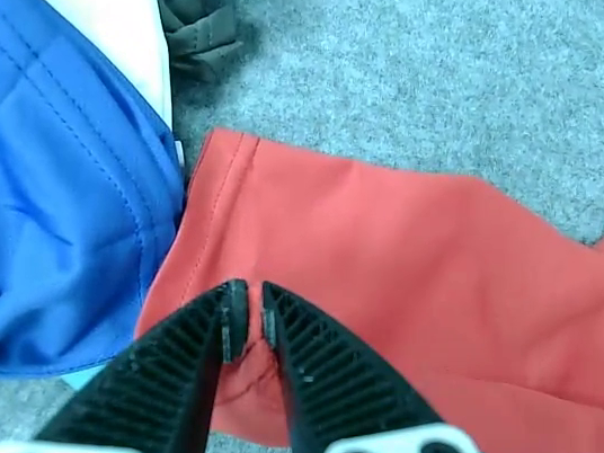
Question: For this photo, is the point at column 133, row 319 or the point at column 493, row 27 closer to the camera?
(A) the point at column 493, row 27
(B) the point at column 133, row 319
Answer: B

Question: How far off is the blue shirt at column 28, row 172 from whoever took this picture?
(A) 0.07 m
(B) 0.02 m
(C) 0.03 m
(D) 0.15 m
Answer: D

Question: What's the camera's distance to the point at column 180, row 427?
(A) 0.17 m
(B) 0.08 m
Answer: B

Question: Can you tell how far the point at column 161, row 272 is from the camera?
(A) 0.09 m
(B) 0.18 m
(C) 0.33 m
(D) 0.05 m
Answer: B

